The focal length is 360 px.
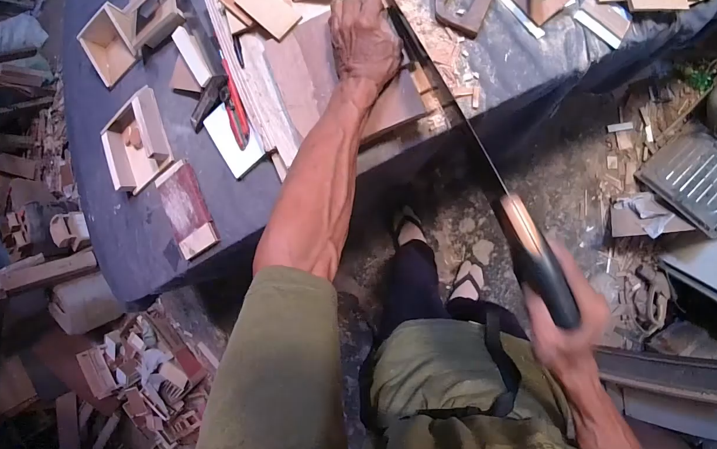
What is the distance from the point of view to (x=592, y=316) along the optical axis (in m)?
0.261

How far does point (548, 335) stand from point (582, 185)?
1.109 meters

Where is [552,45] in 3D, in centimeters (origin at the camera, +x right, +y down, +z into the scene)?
(27.1, -25.5, 41.2)

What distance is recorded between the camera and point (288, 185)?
0.995ft

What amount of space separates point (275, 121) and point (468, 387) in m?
0.432

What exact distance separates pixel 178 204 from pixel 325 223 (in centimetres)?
34.4

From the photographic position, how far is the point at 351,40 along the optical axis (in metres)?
0.367

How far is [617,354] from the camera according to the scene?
1005 mm

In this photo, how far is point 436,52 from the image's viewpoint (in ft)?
1.444

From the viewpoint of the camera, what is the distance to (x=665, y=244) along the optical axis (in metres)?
1.019

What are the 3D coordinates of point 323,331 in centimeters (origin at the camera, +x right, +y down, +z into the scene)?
(-2.5, 7.1, 23.4)

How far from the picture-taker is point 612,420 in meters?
0.270

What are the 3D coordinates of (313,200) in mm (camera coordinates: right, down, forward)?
(-37, -19, 299)

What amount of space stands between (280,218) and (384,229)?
1.065 meters

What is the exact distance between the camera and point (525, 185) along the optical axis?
117.9 centimetres

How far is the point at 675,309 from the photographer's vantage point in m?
1.015

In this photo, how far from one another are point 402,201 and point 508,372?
863 mm
